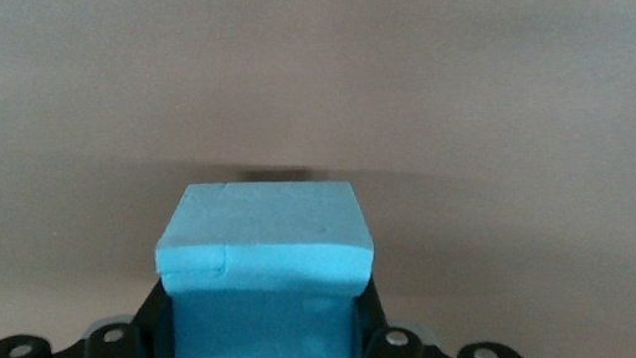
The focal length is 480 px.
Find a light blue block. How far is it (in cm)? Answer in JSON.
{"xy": [265, 262], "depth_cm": 13.0}
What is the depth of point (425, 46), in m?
0.187
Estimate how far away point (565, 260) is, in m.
0.221
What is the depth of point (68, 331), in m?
0.239
